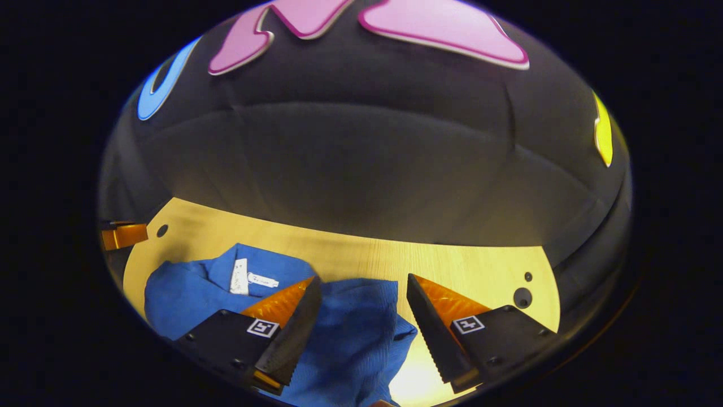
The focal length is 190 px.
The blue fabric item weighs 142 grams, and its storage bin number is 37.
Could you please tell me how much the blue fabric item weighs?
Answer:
The blue fabric item weighs 142 grams.
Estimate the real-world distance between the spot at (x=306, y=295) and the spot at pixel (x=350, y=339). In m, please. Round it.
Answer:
~0.12 m
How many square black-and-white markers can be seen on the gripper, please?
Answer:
Two markers
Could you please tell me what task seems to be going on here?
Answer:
The gripper seems to be handling or getting ready to pick up a piece of blue fabric, perhaps to fold it.
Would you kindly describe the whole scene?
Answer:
A fisheye view shows a two-jawed gripper with dark and orange parts over a crumpled blue cloth item with white tags, lying on a yellowish surface. Behind it is a large dark, padded-looking surface decorated with pink, blue and yellow shapes. The corners of the picture are black.
